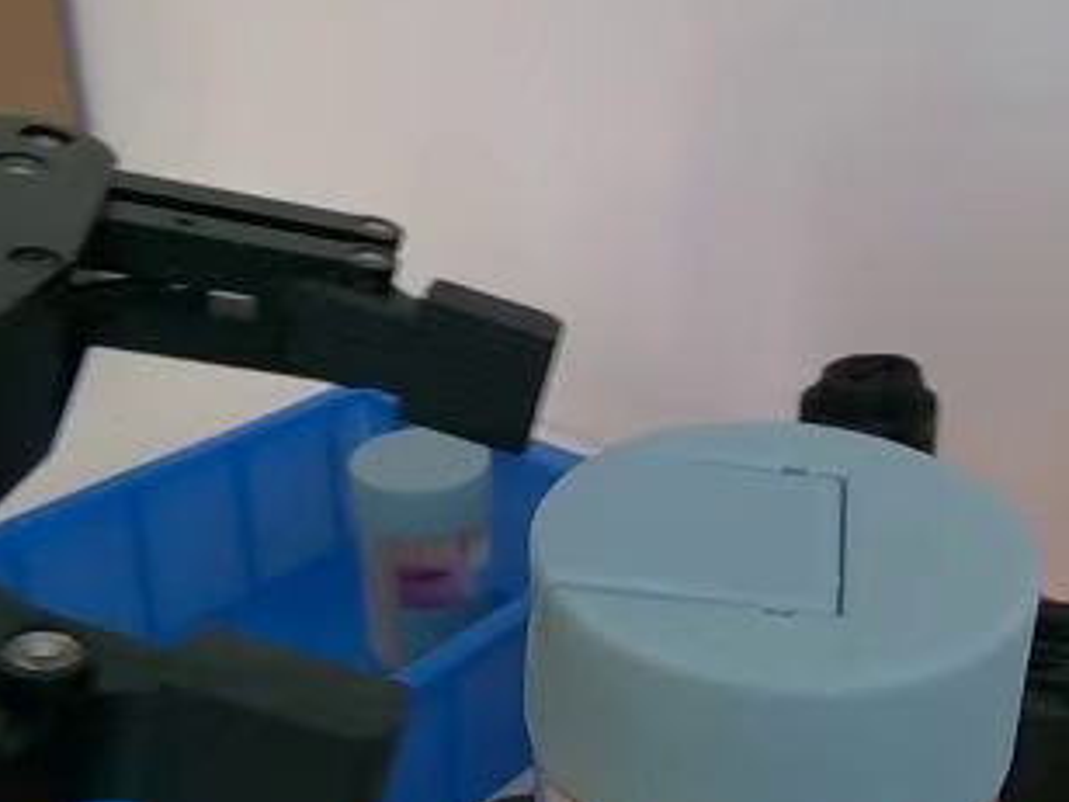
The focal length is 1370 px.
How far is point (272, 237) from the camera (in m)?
0.178
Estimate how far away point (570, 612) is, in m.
0.110
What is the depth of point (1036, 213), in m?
0.506
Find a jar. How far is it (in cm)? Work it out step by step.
Position in the image: (779, 616)
Opposite edges: (543, 792), (1004, 769)
Apparent size = √((1004 - 543)² + (792 - 769)²) = 462 px
Physical size ≈ 4.0 cm
Distance = focal length · physical size / apparent size = 1370 · 4.0 / 462 = 11.9 cm
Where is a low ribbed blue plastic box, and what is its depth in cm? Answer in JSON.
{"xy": [223, 532], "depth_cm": 52.6}
